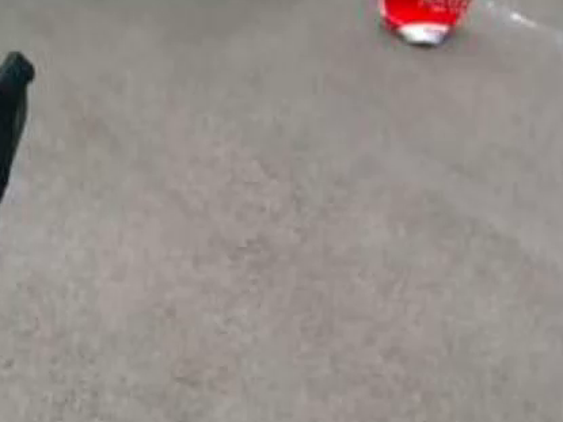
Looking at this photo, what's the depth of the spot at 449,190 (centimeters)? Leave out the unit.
71
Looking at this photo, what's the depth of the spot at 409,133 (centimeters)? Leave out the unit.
78
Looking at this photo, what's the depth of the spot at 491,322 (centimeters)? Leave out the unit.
58
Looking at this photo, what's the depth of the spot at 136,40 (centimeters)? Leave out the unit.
88
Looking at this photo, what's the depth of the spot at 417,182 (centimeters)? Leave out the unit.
72
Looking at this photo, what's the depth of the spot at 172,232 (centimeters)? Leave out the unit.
63
